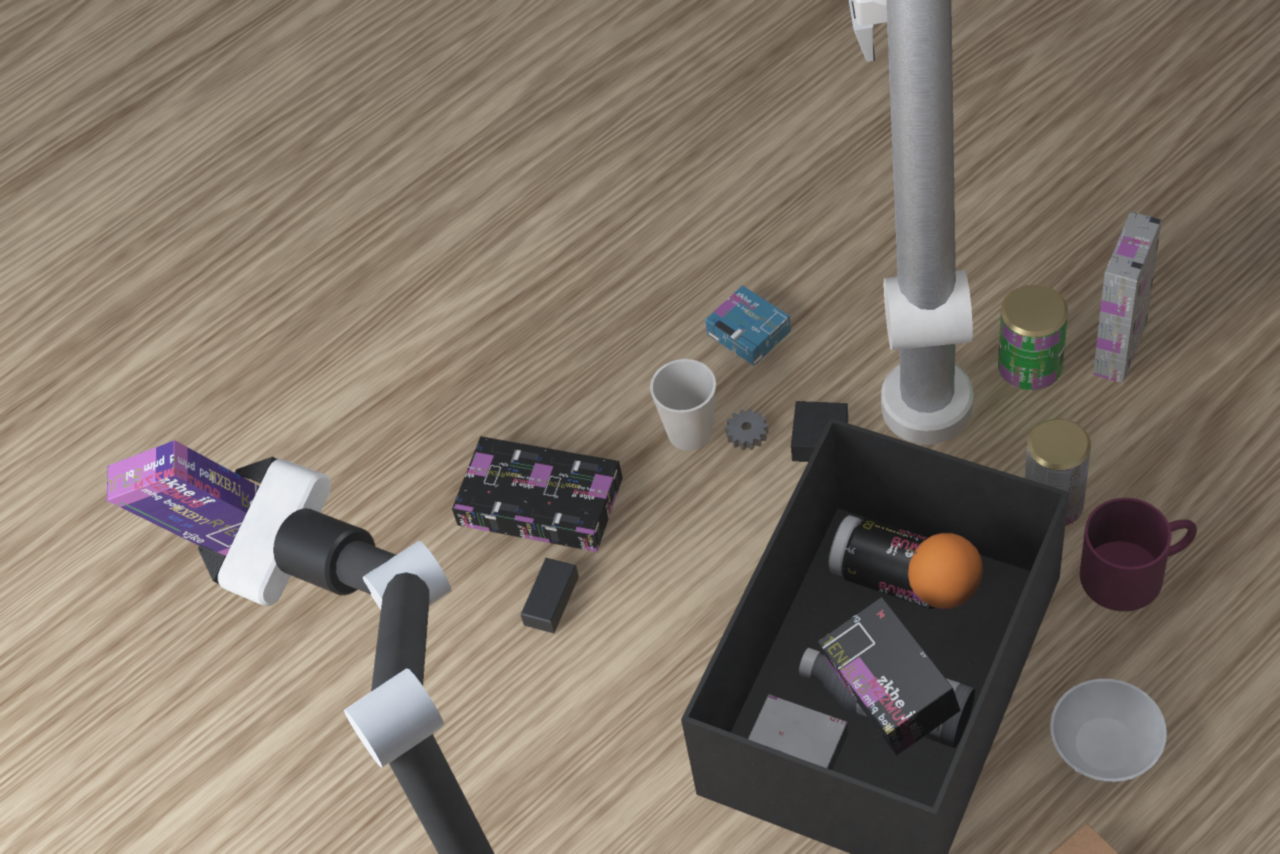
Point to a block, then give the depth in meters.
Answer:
(549, 595), 2.253 meters

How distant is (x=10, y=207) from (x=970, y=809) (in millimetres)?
1485

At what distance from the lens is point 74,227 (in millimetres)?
2684

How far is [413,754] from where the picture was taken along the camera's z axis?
1.63 meters

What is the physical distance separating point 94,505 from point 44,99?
27.44 inches

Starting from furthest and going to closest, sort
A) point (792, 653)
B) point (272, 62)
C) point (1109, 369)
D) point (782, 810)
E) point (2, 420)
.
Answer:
point (272, 62) > point (2, 420) > point (1109, 369) > point (792, 653) > point (782, 810)

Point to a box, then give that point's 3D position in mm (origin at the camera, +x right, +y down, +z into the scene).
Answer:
(1126, 296), at (527, -141, 2238)

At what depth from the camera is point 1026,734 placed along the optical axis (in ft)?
6.97

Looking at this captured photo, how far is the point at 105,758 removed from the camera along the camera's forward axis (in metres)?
2.23

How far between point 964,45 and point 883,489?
29.48 inches

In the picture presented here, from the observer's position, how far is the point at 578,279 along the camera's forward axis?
254.0 centimetres

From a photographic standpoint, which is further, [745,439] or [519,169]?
[519,169]

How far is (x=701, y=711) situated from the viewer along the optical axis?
2031mm

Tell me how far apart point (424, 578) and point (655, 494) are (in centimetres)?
57.2

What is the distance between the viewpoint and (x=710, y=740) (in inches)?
78.71

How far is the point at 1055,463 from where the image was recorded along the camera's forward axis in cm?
216.6

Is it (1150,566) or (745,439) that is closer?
(1150,566)

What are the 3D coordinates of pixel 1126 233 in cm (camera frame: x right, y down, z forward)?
(53.0, -21.1, 224.8)

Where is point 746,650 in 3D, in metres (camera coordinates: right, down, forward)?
(0.109, 0.230, 2.121)
